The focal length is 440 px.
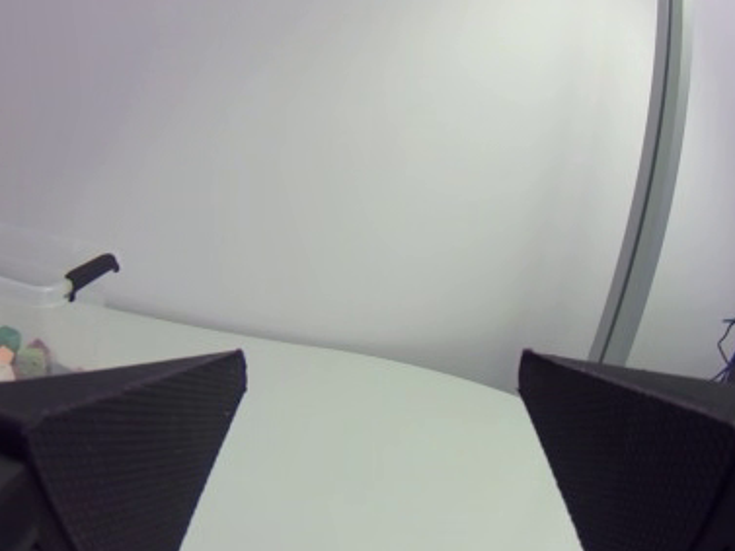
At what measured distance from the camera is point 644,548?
1.95 inches

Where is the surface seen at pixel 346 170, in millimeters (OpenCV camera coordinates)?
(-38, -180, 746)

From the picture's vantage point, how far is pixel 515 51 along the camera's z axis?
2.396ft

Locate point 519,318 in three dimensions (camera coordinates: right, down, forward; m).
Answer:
(0.311, 0.091, 0.874)

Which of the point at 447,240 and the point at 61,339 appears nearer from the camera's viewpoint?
the point at 61,339

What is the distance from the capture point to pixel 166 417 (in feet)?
0.220

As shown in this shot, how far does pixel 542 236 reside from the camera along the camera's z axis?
0.836m

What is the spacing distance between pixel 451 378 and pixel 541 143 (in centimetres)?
47.9

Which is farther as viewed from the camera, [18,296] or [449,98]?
[449,98]

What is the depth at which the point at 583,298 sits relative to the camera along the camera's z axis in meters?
0.890

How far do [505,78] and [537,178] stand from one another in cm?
20.2

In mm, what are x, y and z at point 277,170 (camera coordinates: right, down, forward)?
(-153, -177, 729)

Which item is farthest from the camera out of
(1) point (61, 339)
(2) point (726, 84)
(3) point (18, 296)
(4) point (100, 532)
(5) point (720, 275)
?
(5) point (720, 275)

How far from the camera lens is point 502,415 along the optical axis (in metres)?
0.658

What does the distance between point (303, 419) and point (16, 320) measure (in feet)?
1.202

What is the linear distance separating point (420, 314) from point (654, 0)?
0.925 m

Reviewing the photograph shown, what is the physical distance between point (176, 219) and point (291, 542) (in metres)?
0.573

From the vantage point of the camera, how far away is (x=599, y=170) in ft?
2.691

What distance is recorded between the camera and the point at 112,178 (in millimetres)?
683

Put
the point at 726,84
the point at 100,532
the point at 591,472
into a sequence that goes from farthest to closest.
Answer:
the point at 726,84 → the point at 591,472 → the point at 100,532

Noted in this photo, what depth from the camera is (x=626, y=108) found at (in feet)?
2.603

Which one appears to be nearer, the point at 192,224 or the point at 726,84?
the point at 192,224

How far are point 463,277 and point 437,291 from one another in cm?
5.6
